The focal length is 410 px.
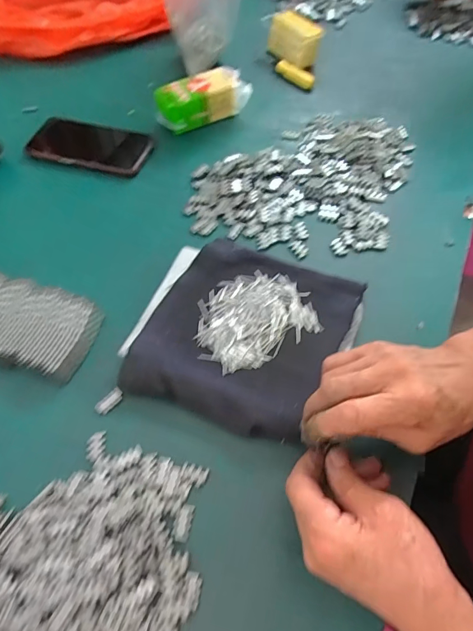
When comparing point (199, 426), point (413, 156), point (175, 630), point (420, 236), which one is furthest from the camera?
point (413, 156)

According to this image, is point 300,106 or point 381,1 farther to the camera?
point 381,1

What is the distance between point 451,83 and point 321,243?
0.347 metres

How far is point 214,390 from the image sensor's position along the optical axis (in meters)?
0.354

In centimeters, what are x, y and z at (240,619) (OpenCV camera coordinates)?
(0.3, 21.2, 28.5)

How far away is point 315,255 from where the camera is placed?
43.8 cm

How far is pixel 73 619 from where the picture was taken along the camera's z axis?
272mm

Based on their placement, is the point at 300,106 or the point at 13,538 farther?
the point at 300,106

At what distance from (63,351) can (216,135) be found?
0.351 meters

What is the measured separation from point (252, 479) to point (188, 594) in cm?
9.0

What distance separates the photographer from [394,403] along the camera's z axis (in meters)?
0.261

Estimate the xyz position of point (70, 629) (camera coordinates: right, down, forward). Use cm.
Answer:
(-11.0, 20.7, 27.0)

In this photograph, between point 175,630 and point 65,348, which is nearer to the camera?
point 175,630

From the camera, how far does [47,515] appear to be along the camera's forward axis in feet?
1.026

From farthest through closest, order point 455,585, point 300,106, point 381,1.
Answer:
point 381,1 > point 300,106 > point 455,585

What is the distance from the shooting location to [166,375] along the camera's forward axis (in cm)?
36.2

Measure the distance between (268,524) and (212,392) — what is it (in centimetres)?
11.2

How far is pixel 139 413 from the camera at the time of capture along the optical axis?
0.361 metres

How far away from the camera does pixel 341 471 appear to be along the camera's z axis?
0.950ft

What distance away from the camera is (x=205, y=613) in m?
0.286

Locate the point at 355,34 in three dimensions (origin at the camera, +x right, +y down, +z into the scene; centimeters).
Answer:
(18.7, -44.1, 64.1)

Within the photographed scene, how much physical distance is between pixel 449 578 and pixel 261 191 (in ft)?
1.309

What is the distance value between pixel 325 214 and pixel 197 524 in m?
0.346
